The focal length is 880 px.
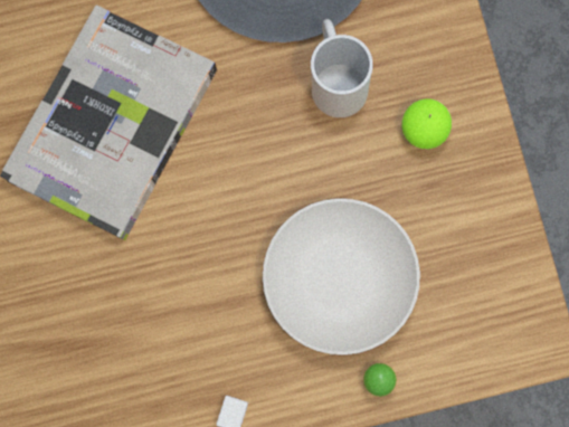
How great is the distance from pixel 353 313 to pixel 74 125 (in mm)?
418

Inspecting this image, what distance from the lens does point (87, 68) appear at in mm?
1117

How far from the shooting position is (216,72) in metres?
1.139

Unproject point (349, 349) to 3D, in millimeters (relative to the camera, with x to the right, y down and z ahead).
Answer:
(77, 161, 1032)

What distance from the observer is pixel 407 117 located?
1.072 meters

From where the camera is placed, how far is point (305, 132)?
1.120 m

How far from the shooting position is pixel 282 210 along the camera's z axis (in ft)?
3.616

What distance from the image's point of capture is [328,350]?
1.029 metres

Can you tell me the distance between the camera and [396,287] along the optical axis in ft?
3.492

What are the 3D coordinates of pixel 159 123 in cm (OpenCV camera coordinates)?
(-15.5, -11.1, 110.0)

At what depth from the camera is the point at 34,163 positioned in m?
1.097

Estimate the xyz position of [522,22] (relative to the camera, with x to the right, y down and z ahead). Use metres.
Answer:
(0.487, -0.389, 1.793)

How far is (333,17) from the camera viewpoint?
1.133 m
